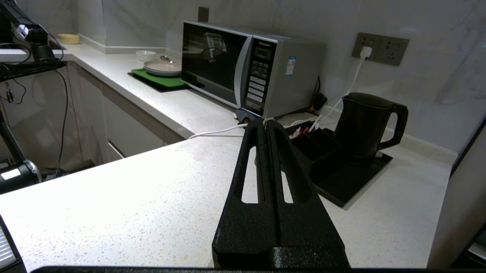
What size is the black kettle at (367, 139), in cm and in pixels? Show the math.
Physical span ≈ 19.4 cm
Opposite edges: (362, 163), (377, 96)
Span in pixels = √((377 − 362)² + (163 − 96)²) = 69 px
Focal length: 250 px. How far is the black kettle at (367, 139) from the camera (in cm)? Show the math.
Distance from the camera = focal length × physical span / span in pixels = 250 × 19.4 / 69 = 70.3 cm
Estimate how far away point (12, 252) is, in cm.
19.7
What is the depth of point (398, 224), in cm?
53.3
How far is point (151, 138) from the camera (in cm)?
101.3
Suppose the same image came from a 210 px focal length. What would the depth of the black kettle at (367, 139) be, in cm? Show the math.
Distance from the camera = focal length × physical span / span in pixels = 210 × 19.4 / 69 = 59.0 cm
